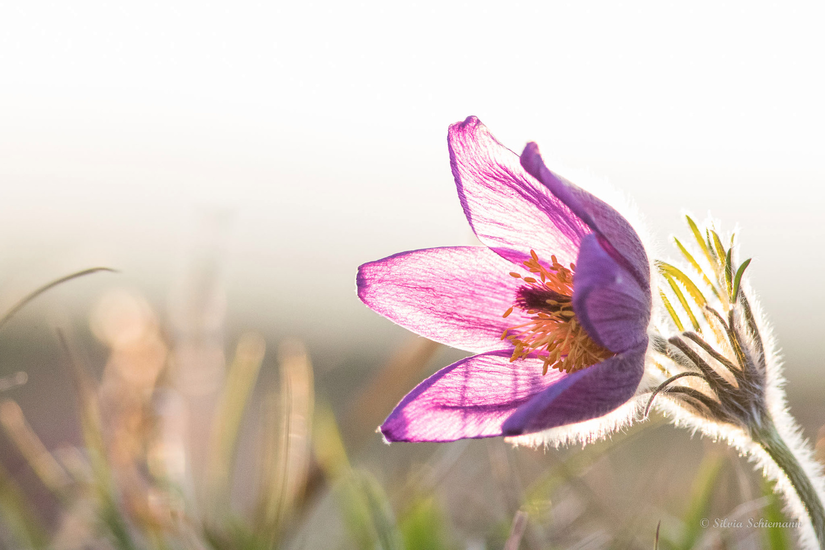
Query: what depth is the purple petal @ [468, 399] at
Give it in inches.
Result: Approximately 5.7 in
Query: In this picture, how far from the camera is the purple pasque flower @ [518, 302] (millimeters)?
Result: Approximately 154 mm
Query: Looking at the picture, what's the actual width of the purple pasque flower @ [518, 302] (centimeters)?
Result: Approximately 4.2 cm
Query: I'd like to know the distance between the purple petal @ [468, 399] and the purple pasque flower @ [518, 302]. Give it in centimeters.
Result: Approximately 1.8 cm
